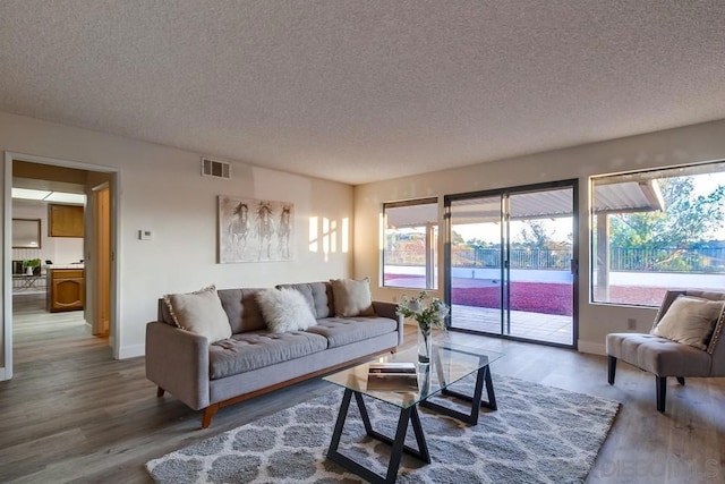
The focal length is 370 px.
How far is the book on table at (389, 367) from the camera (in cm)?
247.5
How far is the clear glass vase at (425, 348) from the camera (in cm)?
270.5
